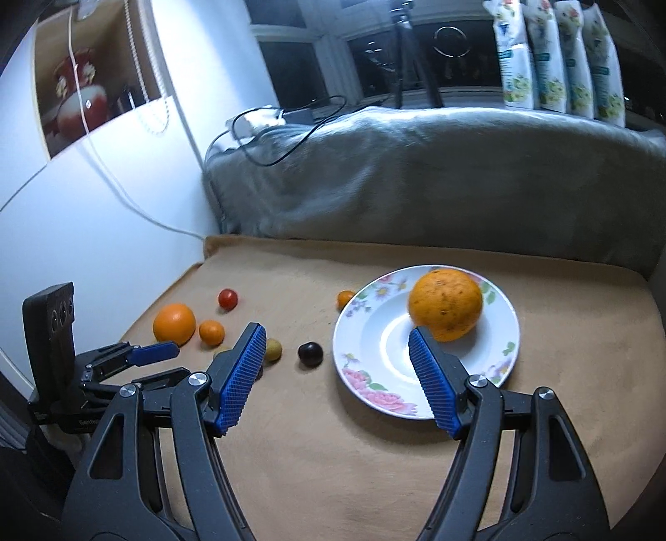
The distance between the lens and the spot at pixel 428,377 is 8.6 centimetres.
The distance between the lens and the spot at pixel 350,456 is 16.6 centimetres.
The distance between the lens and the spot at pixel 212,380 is 7.5 centimetres.
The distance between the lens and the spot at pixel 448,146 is 23.3 centimetres.
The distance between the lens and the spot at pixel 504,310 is 20.4 centimetres.
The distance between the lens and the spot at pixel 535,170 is 19.7 centimetres.
